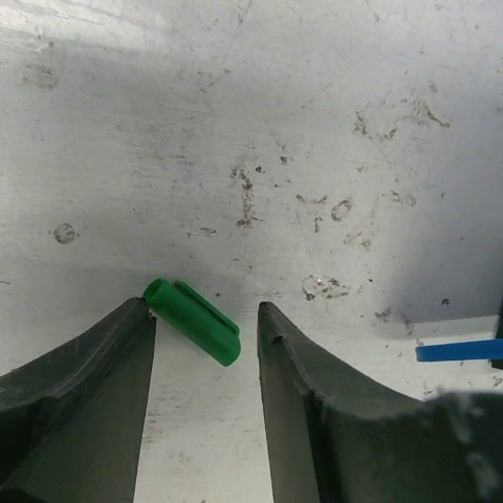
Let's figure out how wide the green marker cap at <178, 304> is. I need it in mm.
Approximately 14 mm.

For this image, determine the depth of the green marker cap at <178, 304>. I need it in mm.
That's 155 mm.

